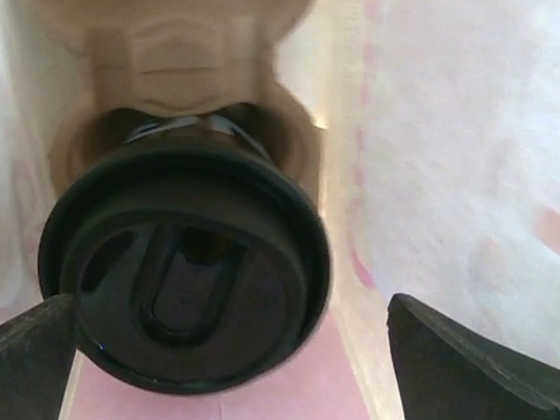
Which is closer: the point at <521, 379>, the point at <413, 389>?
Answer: The point at <521, 379>
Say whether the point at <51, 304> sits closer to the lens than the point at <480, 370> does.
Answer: Nope
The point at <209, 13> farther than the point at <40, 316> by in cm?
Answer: 8.8 cm
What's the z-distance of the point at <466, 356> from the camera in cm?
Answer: 10.1 cm
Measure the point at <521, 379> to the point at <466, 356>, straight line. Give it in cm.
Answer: 1.3 cm
